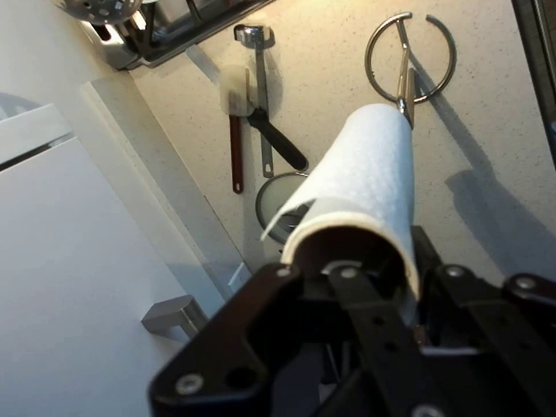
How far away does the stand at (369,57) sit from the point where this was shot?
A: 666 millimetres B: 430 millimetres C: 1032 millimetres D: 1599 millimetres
A: 666 millimetres
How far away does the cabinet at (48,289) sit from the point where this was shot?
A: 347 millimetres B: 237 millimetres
B: 237 millimetres
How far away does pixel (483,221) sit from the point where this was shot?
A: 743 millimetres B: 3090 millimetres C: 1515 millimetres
A: 743 millimetres
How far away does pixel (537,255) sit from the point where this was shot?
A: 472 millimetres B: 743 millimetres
B: 743 millimetres
